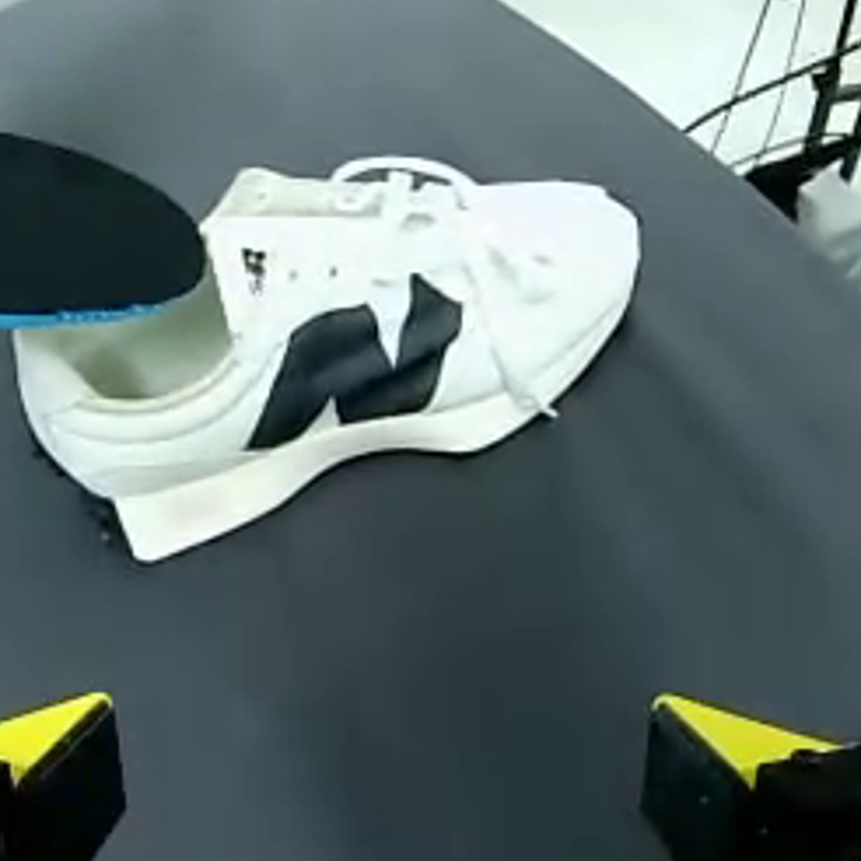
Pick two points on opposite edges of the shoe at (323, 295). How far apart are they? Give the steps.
Actual size ≈ 12.1 cm
Opposite edges: (283, 177), (376, 449)
Size in the image = √((376 - 283)² + (449 - 177)²) = 287 px
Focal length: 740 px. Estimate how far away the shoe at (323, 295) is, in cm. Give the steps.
Distance = focal length · actual size / size in the image = 740 · 12.1 / 287 = 31.2 cm
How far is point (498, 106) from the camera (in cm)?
48.5
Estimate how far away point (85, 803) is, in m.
0.09
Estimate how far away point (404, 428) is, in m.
0.32
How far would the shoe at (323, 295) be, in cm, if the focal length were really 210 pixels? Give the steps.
Distance = focal length · actual size / size in the image = 210 · 12.1 / 287 = 8.9 cm
